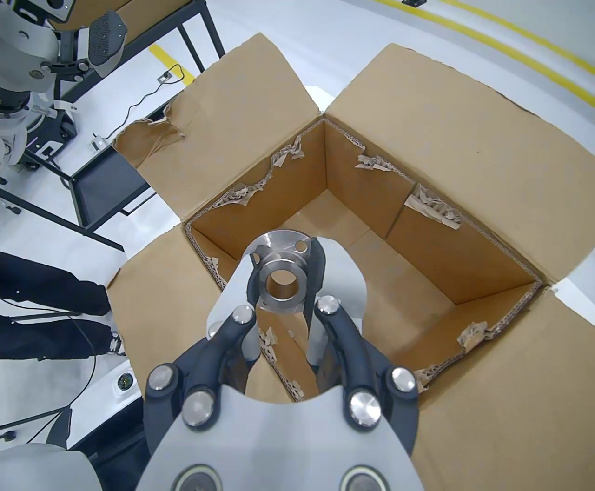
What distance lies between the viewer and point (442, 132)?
0.758ft

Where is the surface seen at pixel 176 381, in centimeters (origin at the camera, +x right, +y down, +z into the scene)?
(-3.5, 4.1, 6.6)

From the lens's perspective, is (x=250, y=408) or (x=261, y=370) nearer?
(x=250, y=408)

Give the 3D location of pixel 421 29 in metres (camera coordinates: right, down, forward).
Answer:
(0.906, -1.521, 1.422)

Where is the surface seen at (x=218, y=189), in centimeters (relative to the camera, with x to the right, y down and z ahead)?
(-9.3, -7.0, 28.2)

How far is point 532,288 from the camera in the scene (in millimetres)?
183

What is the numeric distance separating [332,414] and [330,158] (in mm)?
341

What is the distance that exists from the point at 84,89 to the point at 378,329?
900 mm

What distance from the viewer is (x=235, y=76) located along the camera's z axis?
0.882ft

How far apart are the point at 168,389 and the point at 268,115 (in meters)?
0.302

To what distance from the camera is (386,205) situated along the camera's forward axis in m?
0.313

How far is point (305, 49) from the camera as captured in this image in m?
1.487

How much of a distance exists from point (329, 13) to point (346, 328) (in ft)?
7.898

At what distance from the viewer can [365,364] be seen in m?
0.070

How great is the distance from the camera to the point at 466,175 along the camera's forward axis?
0.214 metres

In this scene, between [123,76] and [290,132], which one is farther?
[123,76]

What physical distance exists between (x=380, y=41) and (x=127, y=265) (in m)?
2.003

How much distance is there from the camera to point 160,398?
0.063m

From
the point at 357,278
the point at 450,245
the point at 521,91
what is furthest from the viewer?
the point at 521,91

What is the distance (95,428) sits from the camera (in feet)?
1.935

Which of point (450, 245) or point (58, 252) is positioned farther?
point (58, 252)

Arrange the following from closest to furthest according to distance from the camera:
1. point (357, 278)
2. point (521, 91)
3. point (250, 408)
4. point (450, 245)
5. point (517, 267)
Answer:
point (250, 408) < point (357, 278) < point (517, 267) < point (450, 245) < point (521, 91)

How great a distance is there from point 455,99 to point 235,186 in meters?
0.274
